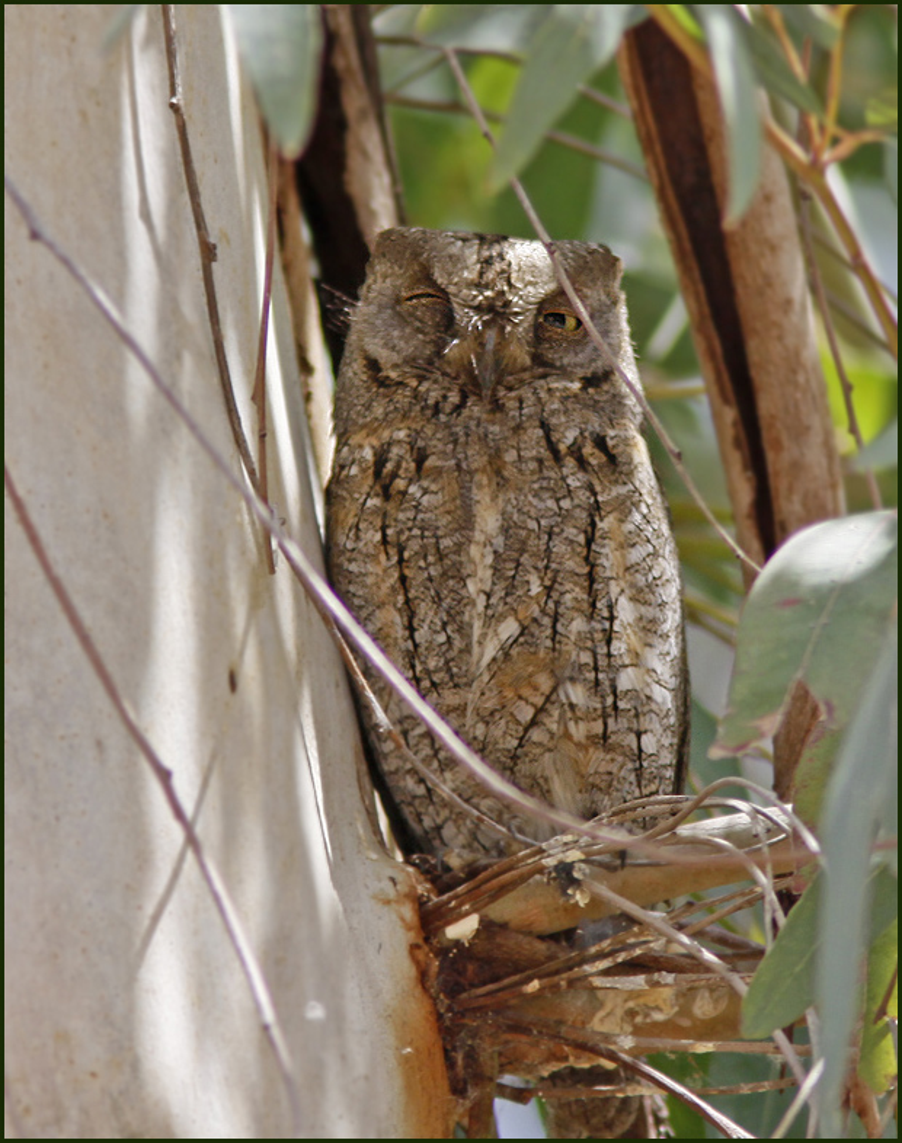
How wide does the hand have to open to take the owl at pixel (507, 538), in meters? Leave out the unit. 0.101
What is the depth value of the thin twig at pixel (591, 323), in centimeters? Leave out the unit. 56.6
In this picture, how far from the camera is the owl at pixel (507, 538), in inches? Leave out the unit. 24.0
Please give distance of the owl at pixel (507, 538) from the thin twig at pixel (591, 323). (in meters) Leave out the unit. 0.076
